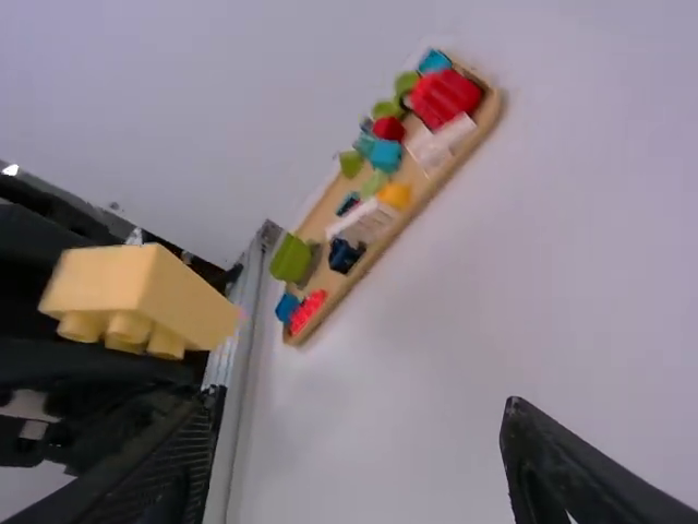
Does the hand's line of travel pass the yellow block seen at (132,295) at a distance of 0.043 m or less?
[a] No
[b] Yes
a
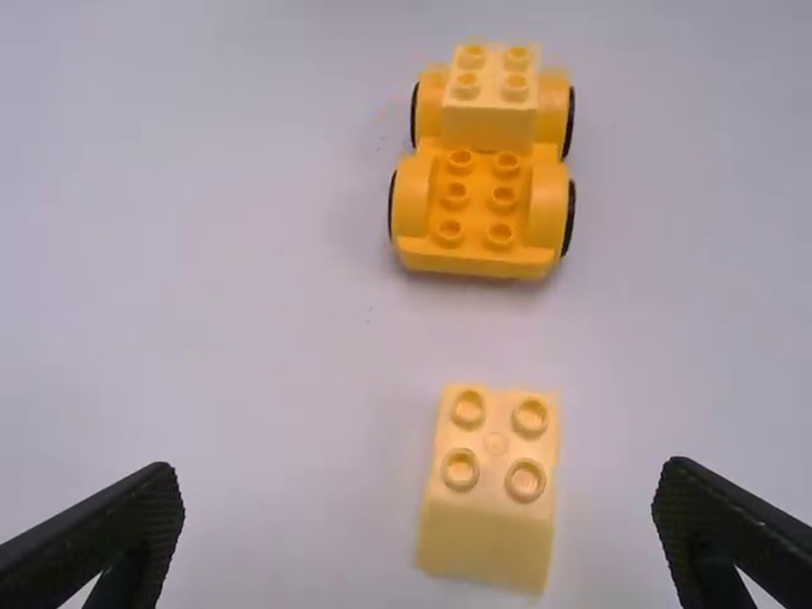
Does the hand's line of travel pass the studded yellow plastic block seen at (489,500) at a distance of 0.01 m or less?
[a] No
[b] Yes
a
